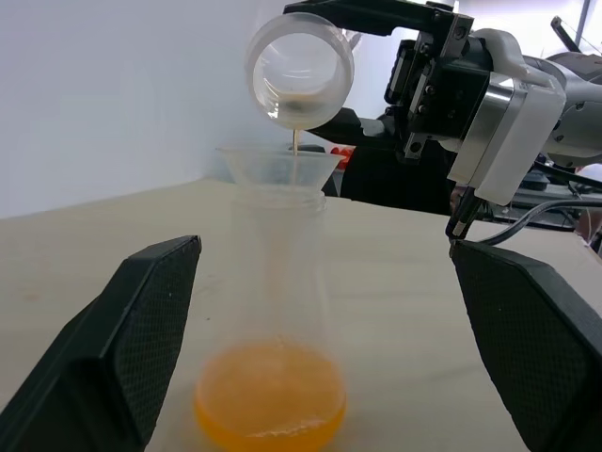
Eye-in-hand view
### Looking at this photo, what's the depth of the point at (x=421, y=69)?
18.8 centimetres

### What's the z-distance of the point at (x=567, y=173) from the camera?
26.7 centimetres

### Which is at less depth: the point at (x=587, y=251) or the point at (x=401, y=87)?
the point at (x=401, y=87)

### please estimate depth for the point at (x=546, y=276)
7.0 centimetres

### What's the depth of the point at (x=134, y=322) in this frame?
6.2 centimetres

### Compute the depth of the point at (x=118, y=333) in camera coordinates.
5.9 centimetres

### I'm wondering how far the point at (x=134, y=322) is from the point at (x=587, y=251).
73.3 centimetres

